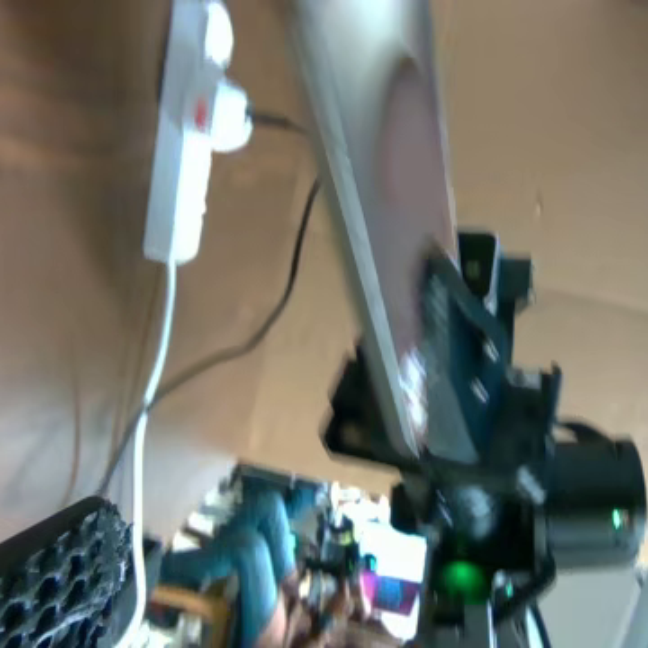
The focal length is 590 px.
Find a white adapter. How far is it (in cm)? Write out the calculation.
Pixel: (206, 123)
Edges: (158, 127), (248, 138)
Size in the image = sqrt((248 - 158)**2 + (138 - 127)**2) = 91 px
True size ~ 7.0 cm
Depth = focal length * true size / size in the image = 590 * 7.0 / 91 = 45.4 cm
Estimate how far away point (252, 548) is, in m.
1.914
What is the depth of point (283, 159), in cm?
81.1
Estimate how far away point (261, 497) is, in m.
2.222
